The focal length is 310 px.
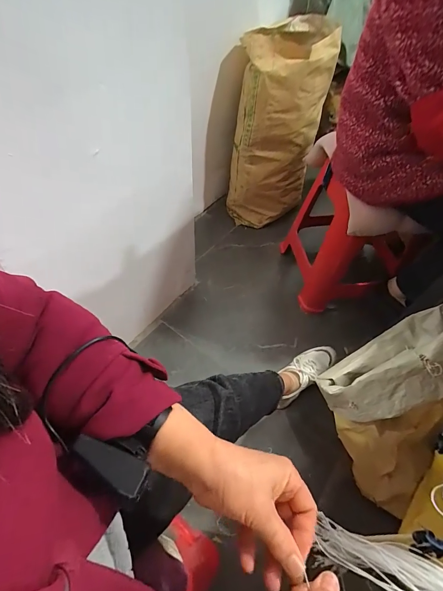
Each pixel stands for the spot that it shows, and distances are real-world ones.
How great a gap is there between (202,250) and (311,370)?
2.143 ft

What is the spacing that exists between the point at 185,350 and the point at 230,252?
0.484m

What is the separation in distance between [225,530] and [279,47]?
1400 mm

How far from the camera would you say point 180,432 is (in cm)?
28.2

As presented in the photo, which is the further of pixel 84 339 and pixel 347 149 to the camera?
pixel 347 149

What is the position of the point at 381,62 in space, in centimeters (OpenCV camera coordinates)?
(33.8, -49.3, 66.4)

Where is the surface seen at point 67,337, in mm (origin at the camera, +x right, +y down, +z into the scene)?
(-144, 39, 293)

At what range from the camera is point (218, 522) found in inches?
30.73

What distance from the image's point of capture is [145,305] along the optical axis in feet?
3.421

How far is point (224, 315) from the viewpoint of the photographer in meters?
1.156

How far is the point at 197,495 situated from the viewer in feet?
0.903

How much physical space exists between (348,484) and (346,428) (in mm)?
148

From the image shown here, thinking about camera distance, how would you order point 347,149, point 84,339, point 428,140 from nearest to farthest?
point 84,339 → point 428,140 → point 347,149

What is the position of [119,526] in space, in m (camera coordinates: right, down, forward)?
(-0.095, 0.216, 0.294)

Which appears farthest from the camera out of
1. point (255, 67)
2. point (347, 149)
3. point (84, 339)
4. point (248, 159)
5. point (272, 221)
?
point (272, 221)

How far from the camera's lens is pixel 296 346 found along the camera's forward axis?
3.607 feet

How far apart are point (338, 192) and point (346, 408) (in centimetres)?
58.1

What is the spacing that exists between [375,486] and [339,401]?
265 millimetres

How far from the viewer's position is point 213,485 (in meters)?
0.264

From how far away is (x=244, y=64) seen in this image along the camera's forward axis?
3.447ft

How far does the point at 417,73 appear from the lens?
0.571m

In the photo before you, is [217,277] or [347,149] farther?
[217,277]
